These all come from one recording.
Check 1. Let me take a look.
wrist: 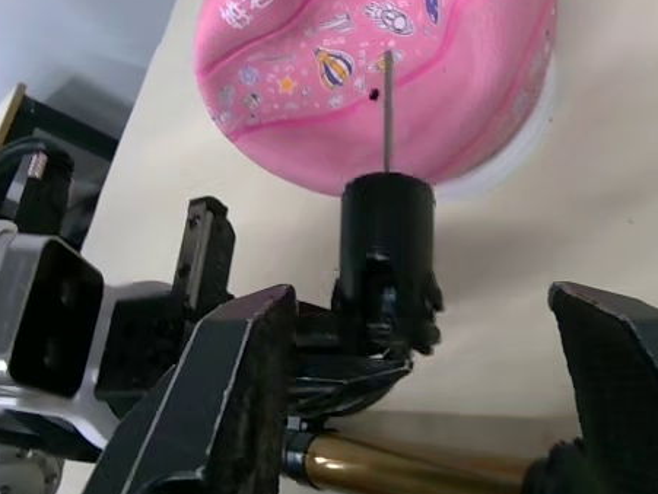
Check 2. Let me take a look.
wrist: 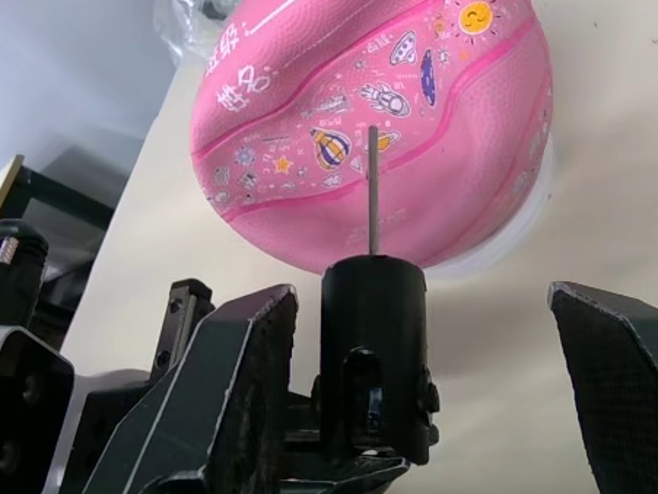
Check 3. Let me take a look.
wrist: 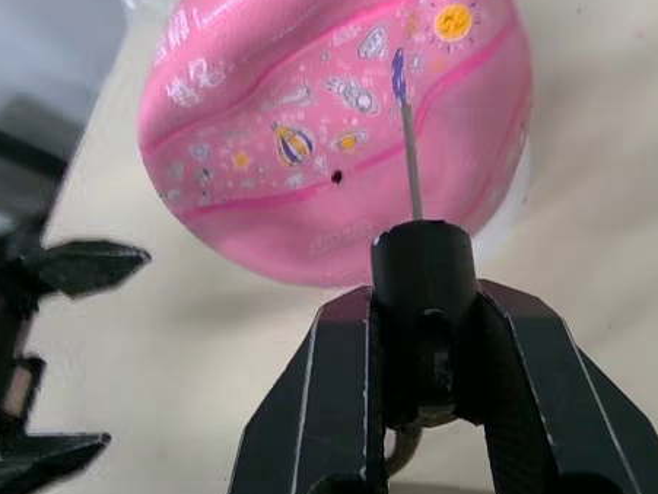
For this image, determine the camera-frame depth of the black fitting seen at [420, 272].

Maybe 89 millimetres.

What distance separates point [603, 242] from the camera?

Point [603, 242] sits about 228 millimetres away.

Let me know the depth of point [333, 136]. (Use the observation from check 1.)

Close to 270 millimetres.

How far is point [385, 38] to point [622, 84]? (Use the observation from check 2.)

My estimate is 122 millimetres.

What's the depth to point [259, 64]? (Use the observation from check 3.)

That's 240 millimetres.

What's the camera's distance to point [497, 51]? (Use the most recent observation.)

I'd say 196 millimetres.

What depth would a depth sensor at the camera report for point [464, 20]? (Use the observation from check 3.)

The camera is 188 millimetres from point [464, 20].

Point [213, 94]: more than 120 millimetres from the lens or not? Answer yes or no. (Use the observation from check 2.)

Yes.

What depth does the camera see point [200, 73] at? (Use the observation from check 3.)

Estimated at 243 millimetres.

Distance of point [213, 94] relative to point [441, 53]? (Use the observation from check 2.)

Just about 114 millimetres.

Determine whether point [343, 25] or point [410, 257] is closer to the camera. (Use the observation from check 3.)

Point [410, 257] is the nearer one.

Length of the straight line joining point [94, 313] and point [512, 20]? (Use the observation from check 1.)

Approximately 185 millimetres.

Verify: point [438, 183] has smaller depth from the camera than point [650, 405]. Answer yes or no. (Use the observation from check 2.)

No.

